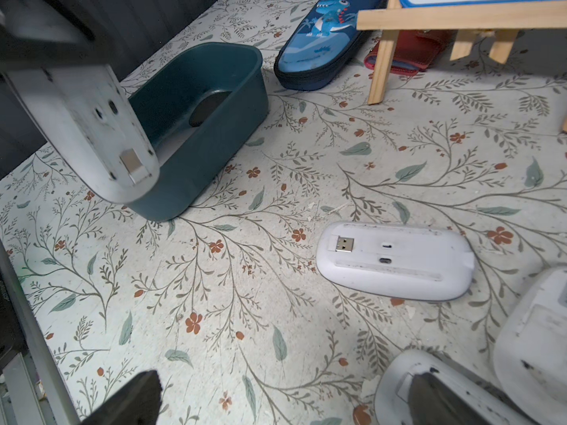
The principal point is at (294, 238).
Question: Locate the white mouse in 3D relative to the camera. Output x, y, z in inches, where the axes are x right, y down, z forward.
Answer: (3.4, 0.7, 7.6)

